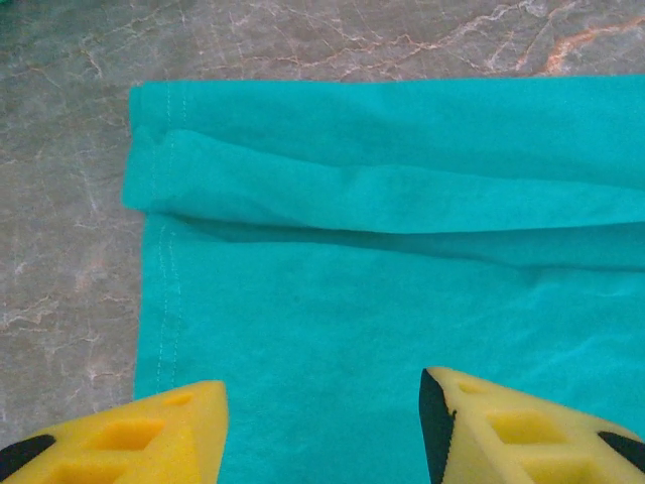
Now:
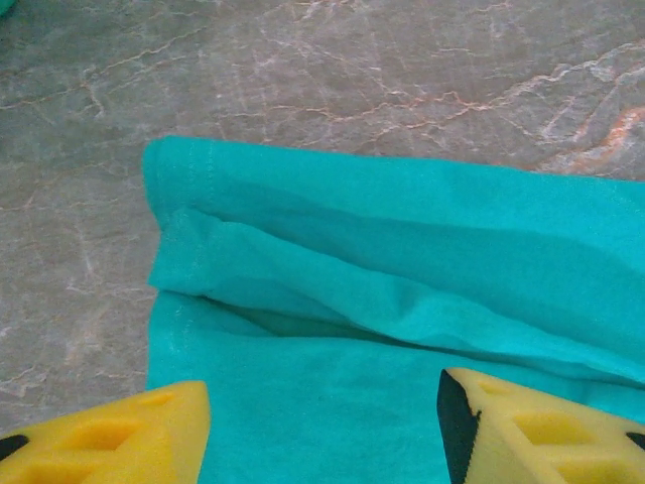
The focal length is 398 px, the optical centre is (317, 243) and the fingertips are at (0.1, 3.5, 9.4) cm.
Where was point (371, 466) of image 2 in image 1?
[349, 359]
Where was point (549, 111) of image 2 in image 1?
[492, 45]
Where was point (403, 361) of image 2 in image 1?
[367, 259]
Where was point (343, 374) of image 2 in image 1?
[314, 274]
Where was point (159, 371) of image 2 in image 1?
[152, 290]
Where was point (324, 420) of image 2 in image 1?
[301, 320]
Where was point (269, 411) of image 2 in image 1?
[251, 315]
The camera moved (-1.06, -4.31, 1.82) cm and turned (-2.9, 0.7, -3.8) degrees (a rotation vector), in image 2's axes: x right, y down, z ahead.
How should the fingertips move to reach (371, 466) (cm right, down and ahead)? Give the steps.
In image 1: (349, 359)
Lens distortion: small
Corrected for the turn = (349, 359) rotated by (2.9, -0.7, 3.8) degrees = (337, 339)
Shift in y = 339 − 466 = -127 px
Pixels from centre = 339 − 243 = 96 px
Depth = (focal length × move down − pixels from centre × move ahead) ÷ shift = (398 × (-4.31) − 96 × 1.82) ÷ (-127) = (-1715.38 − 174.72) ÷ (-127) = -1890.1 ÷ (-127) = 14.9 cm
Right of the camera = (x − centre x) × depth ÷ focal length = (371 − 317) × 14.9 ÷ 398 = 2.0 cm
Down from the camera = (y − centre y) × depth ÷ focal length = (466 − 243) × 14.9 ÷ 398 = 8.3 cm
From the fingertips = (right, down, depth) − fingertips = (2.0, 8.3, 14.9) − (0.1, 3.5, 9.4) = (1.9, 4.8, 5.5) cm
If I closed now, would that point be between the fingertips? no
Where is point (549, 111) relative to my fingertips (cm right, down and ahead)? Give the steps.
In image 1: (492, 45)
Lens distortion: small
Corrected for the turn = (492, 45) rotated by (2.9, -0.7, 3.8) degrees = (504, 33)
Shift in y = 33 − 111 = -78 px
Pixels from centre = 33 − 243 = -210 px
Depth = (focal length × move down − pixels from centre × move ahead) ÷ shift = (398 × (-4.31) − (-210) × 1.82) ÷ (-78) = (-1715.38 − (-382.2)) ÷ (-78) = -1333.18 ÷ (-78) = 17.1 cm
Right of the camera ≈ 10.1 cm
Down from the camera ≈ -5.8 cm
From the fingertips = (right, down, depth) − fingertips = (10.1, -5.8, 17.1) − (0.1, 3.5, 9.4) = (10.0, -9.3, 7.7) cm
If I closed now, would that point be between the fingertips? no
